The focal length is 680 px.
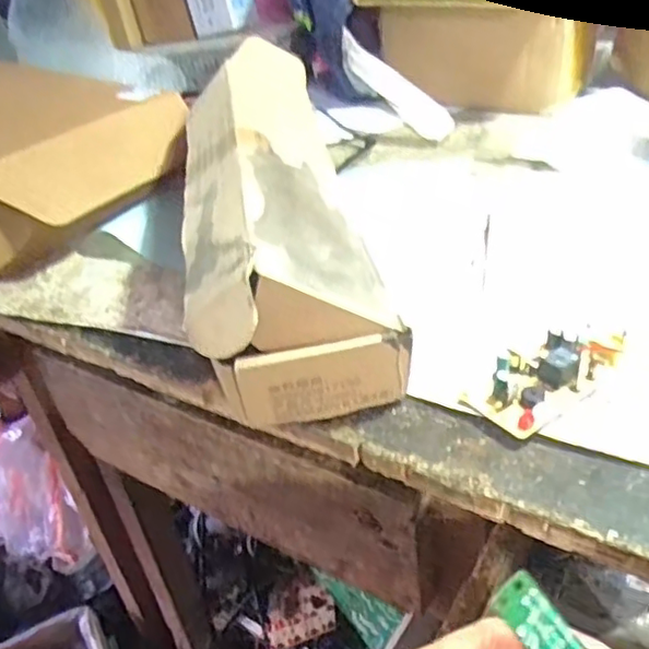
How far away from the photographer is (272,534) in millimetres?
554

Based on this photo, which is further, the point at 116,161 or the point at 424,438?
the point at 116,161

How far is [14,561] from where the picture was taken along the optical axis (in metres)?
1.18

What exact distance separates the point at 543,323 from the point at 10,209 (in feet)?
1.43

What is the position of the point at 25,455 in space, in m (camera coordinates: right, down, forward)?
(-0.524, 0.229, 1.192)

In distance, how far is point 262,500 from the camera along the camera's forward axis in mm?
538

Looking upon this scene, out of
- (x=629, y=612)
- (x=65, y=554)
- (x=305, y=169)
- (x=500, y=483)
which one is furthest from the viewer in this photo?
(x=65, y=554)

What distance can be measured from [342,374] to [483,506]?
102mm

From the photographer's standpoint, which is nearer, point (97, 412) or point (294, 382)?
point (294, 382)

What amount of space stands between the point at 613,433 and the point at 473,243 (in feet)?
0.71

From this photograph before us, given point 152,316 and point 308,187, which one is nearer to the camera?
point 308,187

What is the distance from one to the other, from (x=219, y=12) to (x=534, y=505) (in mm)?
775

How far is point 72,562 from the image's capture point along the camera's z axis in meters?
1.15

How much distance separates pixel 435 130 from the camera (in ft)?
2.30

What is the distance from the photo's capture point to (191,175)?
0.51 metres

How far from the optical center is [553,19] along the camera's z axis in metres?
0.67

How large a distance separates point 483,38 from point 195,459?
0.52 m

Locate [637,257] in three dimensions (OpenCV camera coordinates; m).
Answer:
(0.238, -0.051, 0.516)

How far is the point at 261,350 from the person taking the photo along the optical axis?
1.226 feet

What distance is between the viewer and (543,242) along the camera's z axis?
1.774ft

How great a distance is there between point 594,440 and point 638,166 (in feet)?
1.13

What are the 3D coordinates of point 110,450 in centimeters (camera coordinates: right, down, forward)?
(-20.4, 12.0, 64.9)

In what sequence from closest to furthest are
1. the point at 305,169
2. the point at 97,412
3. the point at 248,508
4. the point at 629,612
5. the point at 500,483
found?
the point at 500,483 → the point at 629,612 → the point at 305,169 → the point at 248,508 → the point at 97,412
